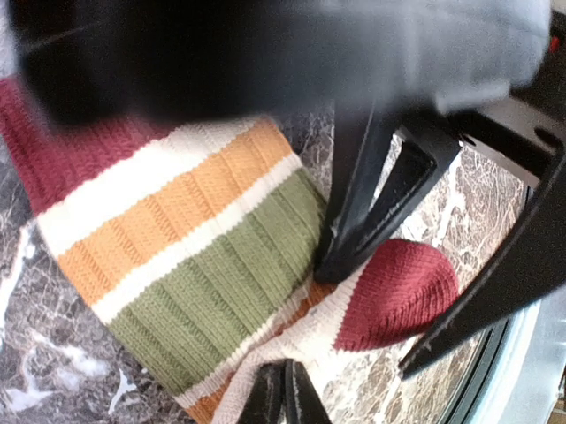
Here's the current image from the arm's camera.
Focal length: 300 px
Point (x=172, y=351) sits 3.2 in from the camera.
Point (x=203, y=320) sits 3.4 in from the camera.
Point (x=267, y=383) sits 2.9 in from the camera.
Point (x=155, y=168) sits 3.3 in from the camera.
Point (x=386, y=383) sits 5.1 in from the camera.
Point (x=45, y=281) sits 2.9 in from the camera.
